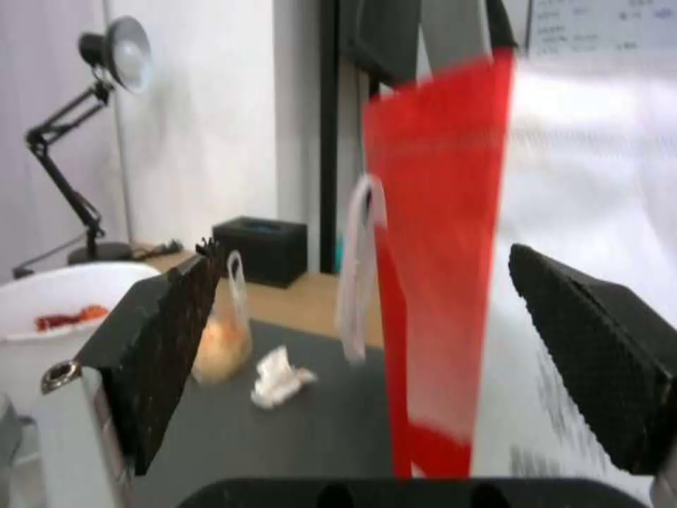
The depth gap between the spot at pixel (x=19, y=369) and the farther spot at pixel (x=227, y=73) is 19.0 inches.
The spot at pixel (x=172, y=65) has a depth from the camera of 36.6 inches.
distance from the spot at pixel (x=278, y=59) to the spot at pixel (x=61, y=60) is roughly 25.6 inches
The camera sees the spot at pixel (x=278, y=59) at a depth of 33.5 inches.
The estimated depth of the spot at pixel (x=138, y=96) from the camera is 38.9 inches.
The estimated depth of the spot at pixel (x=234, y=156) from the camera is 36.3 inches.
